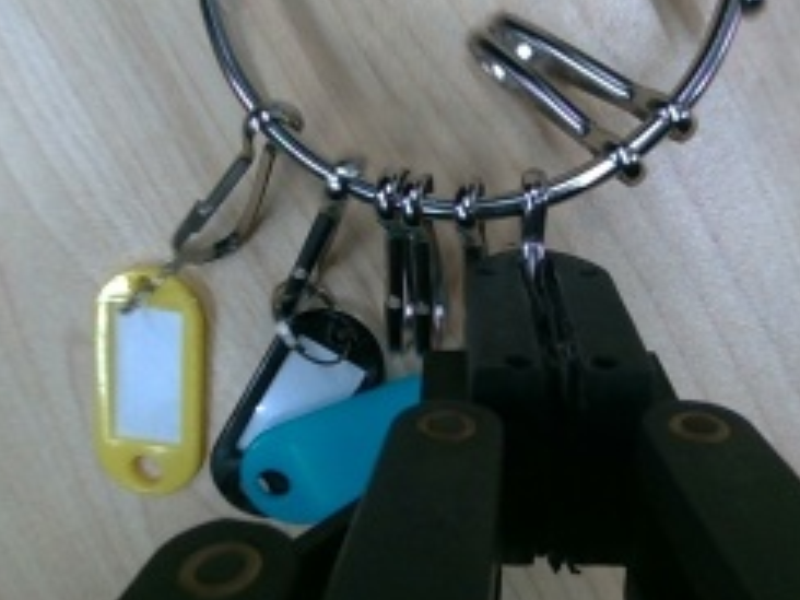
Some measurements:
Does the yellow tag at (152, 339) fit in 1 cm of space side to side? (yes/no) no
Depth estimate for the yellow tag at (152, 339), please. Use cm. 13.5 cm
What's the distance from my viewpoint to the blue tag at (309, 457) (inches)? 5.3 in
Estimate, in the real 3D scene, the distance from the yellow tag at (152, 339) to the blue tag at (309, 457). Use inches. 1.5 in
